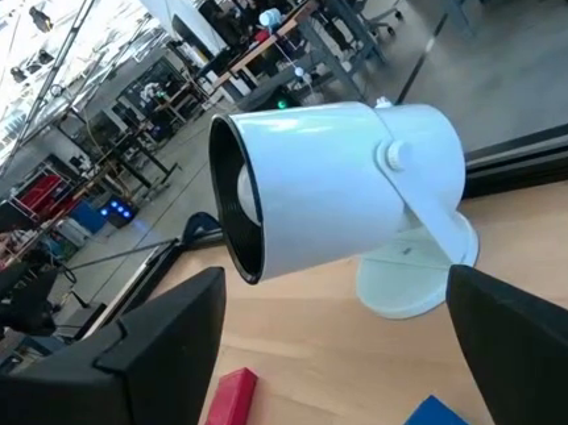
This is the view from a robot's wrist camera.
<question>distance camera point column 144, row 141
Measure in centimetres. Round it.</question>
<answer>About 509 cm</answer>
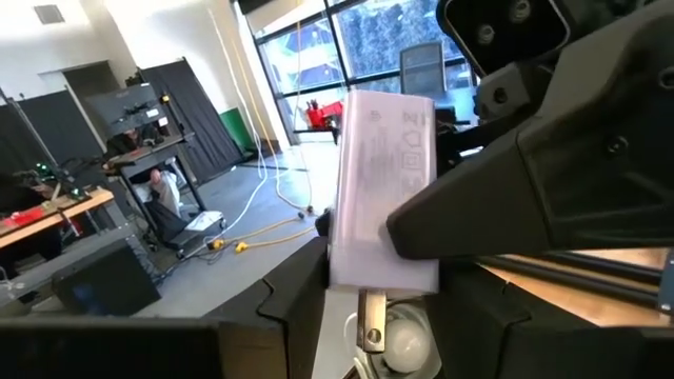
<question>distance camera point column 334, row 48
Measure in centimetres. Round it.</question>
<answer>About 447 cm</answer>
